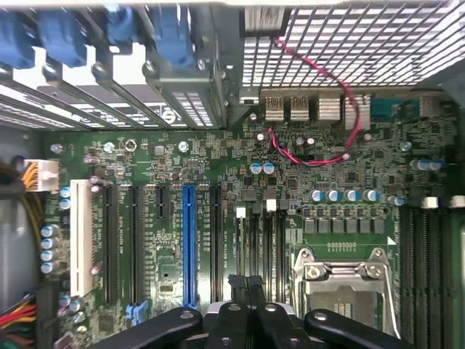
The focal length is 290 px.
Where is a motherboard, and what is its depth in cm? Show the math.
Position in the image: (158, 214)
Edges: (46, 221), (453, 222)
Size in pixels = sqrt((453 - 46)^2 + (222 - 221)^2) = 407 px
Physical size ≈ 31.5 cm
Distance = focal length * physical size / size in pixels = 290 * 31.5 / 407 = 22.4 cm
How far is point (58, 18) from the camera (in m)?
0.097
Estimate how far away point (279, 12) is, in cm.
7.9
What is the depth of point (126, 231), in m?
0.221
